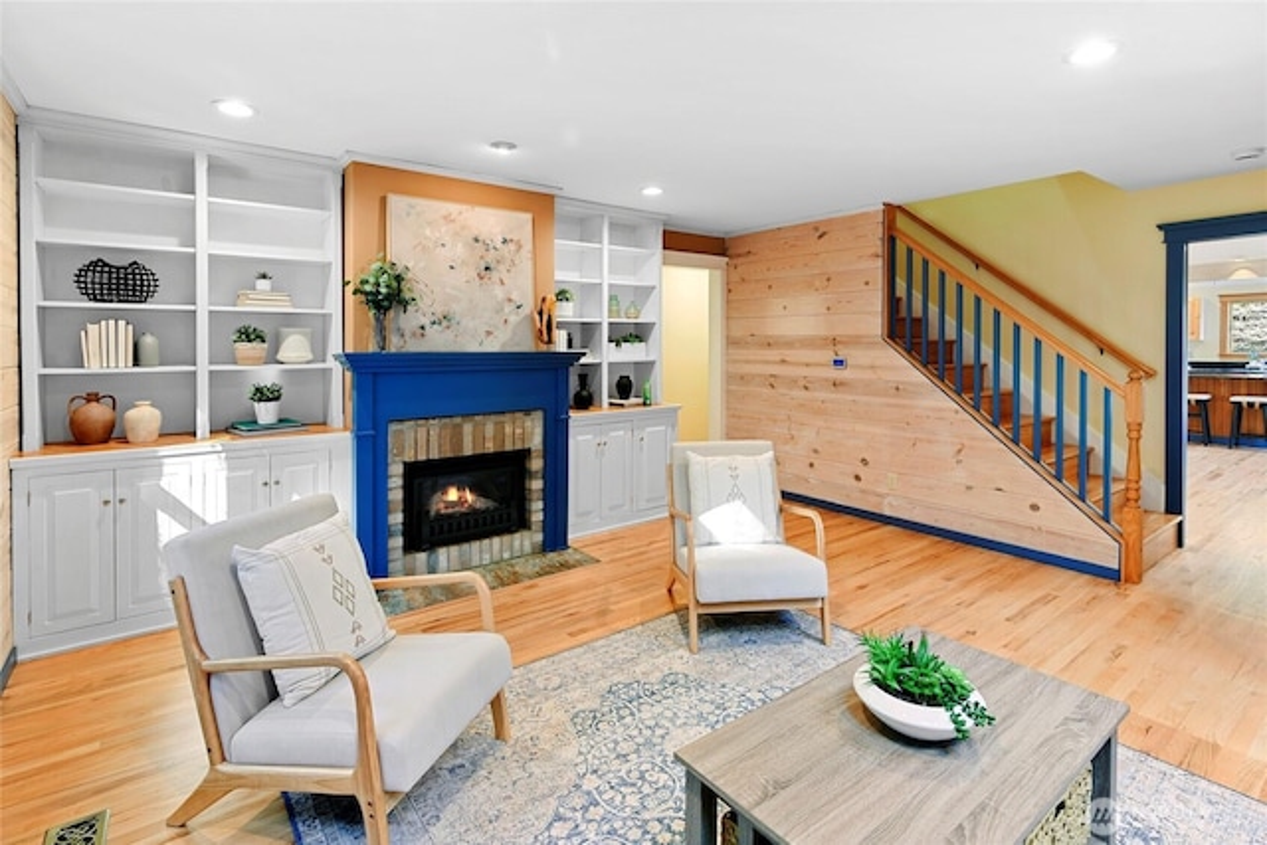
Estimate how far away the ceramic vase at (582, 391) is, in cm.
537.5
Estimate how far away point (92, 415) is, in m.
3.41
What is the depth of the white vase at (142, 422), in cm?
350.4
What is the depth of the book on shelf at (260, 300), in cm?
395.7
